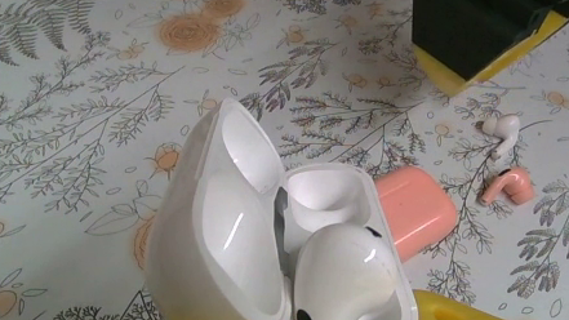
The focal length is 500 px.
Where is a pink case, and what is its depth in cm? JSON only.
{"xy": [418, 209], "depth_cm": 25.4}
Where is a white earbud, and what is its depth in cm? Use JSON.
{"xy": [347, 269], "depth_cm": 7.3}
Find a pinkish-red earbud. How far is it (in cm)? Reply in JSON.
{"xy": [514, 181], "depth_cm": 28.1}
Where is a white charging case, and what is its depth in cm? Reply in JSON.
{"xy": [218, 284], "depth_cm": 6.4}
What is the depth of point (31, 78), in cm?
32.3
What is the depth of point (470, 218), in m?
0.28
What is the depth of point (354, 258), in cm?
7.3
